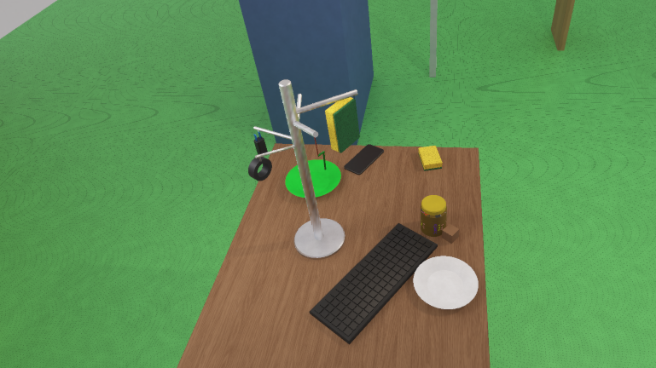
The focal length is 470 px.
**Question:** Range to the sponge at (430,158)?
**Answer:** Close to 1.49 m.

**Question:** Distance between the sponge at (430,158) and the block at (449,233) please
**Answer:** roughly 0.32 m

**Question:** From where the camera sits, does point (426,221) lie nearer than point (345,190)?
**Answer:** Yes

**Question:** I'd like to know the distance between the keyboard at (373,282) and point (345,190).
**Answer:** Roughly 0.37 m.

